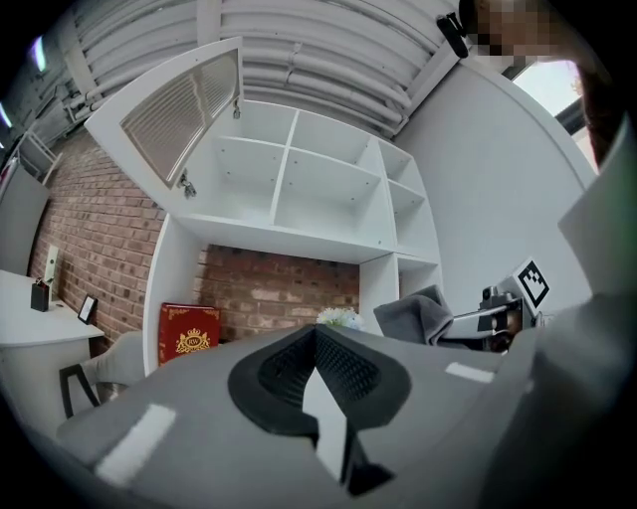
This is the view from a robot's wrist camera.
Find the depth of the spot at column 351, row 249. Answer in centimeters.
48.9 cm
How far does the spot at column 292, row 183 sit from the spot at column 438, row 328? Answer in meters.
0.699 m
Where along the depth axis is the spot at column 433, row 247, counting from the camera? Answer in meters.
0.596 m
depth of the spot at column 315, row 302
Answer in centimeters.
67.2 cm
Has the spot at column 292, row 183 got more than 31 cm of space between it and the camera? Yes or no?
yes
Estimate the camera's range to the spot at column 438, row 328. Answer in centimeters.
12.7 cm
